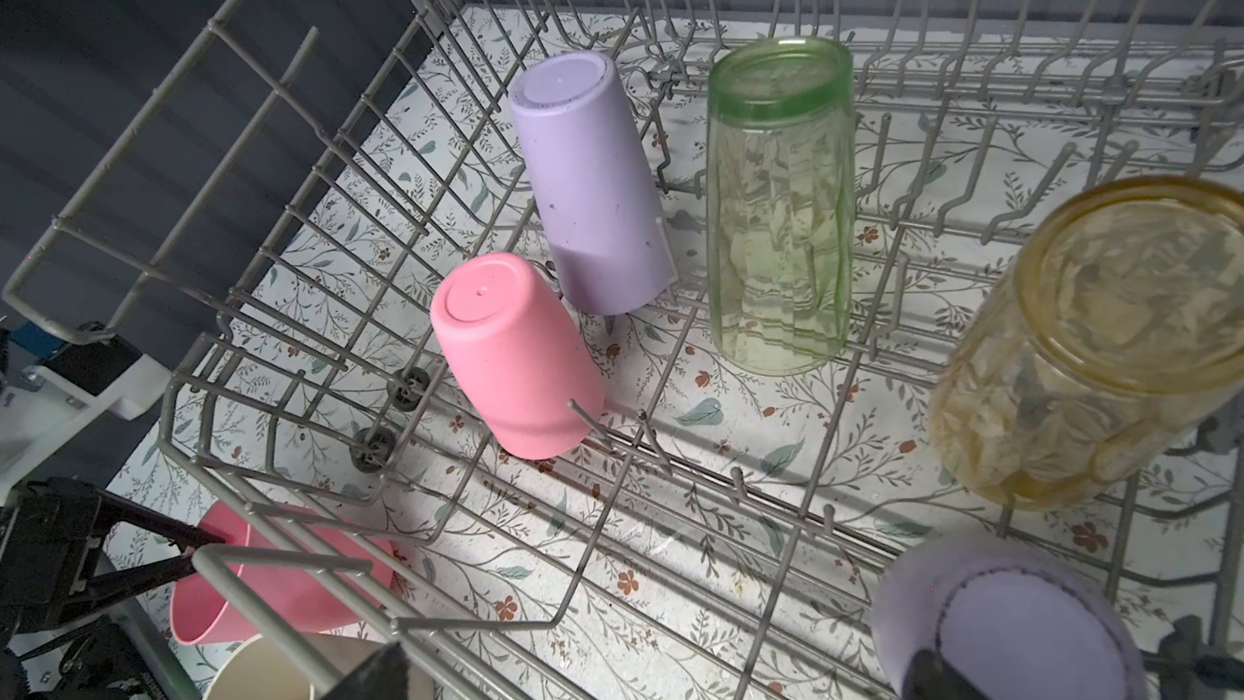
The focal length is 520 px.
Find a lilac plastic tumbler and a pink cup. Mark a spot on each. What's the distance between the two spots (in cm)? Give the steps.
Lilac plastic tumbler: at (597, 194), depth ≈ 28.5 cm
Pink cup: at (514, 349), depth ≈ 26.1 cm
Offset in the image plane ≈ 8.9 cm
Depth offset = 28.5 - 26.1 = 2.4 cm
Distance = sqrt(offset in the image plane^2 + depth offset^2) = sqrt(8.9^2 + 2.4^2) = 9.2 cm
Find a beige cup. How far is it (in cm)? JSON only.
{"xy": [257, 696], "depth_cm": 28.9}
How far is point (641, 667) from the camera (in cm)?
30.8
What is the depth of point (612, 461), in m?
0.364
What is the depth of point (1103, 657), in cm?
13.3
